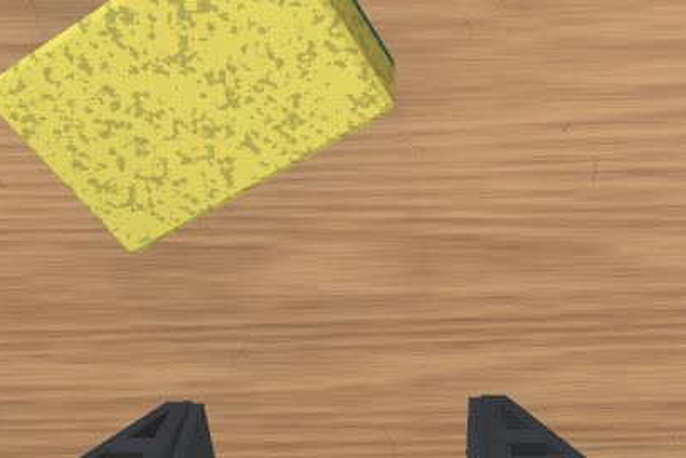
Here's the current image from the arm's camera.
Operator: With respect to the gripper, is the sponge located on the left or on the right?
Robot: It's left for the sponge.
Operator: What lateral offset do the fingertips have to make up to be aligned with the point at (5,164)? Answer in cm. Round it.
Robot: About 13 centimetres left, I think.
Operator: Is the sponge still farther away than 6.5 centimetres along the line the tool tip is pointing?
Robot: Yes.
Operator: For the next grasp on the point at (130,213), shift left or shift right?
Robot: Confirmed: left.
